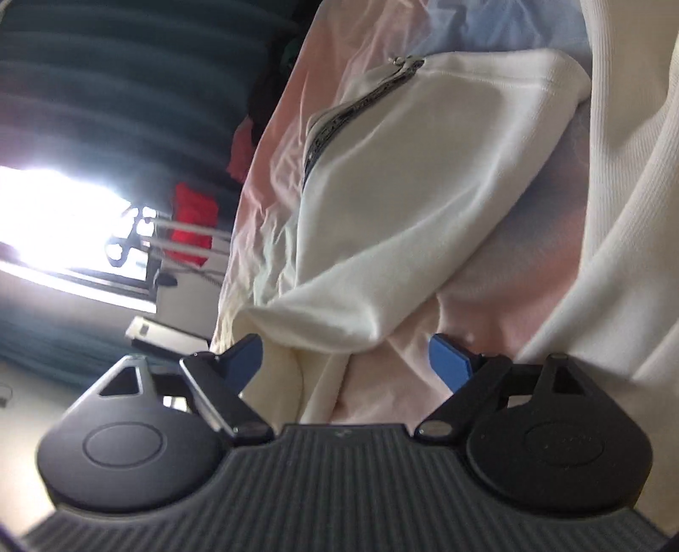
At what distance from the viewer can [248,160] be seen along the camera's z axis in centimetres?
123.9

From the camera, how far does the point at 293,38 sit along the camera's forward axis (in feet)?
3.581

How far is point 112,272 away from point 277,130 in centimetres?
169.5

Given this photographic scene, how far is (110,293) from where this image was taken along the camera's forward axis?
1.541 meters

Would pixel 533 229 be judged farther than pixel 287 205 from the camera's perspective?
No

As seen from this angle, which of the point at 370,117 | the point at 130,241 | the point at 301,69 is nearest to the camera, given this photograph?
the point at 370,117

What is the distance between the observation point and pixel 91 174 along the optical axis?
1.173m

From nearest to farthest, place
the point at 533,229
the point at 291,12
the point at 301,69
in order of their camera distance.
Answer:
the point at 533,229 < the point at 301,69 < the point at 291,12

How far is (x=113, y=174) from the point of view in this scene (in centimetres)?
122.6

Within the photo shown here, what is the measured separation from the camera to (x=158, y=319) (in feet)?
5.350

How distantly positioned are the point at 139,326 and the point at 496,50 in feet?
4.400

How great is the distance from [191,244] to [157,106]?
0.785 meters

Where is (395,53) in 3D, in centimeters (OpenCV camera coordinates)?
(5.5, -23.8, 29.3)

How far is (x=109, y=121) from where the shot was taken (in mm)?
1100

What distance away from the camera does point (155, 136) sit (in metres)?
1.227

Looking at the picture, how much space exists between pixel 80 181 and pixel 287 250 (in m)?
1.564

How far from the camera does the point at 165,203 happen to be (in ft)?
4.551

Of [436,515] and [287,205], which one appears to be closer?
[436,515]

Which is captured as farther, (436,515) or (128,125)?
(128,125)

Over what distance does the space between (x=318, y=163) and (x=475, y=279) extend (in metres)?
0.154

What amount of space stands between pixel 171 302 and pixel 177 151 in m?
0.834

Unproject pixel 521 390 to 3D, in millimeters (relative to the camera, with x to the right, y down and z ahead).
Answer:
(51, 36, 77)

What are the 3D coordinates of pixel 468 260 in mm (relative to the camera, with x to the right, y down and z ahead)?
(60, -3, 148)
